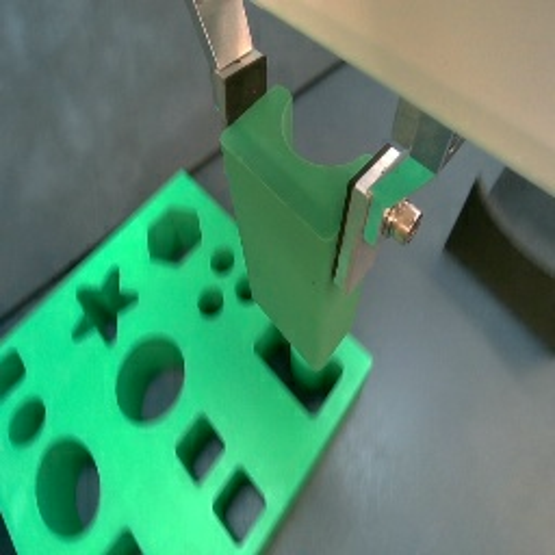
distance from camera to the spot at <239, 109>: 5.6in.
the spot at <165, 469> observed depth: 8.9in.
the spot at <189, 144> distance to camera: 15.8in.
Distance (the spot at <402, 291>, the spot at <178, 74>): 11.9in.
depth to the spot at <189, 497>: 8.6in.
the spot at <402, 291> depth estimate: 12.9in.
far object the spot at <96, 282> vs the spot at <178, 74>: The spot at <178, 74>.
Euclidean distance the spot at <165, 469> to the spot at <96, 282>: 5.5in.
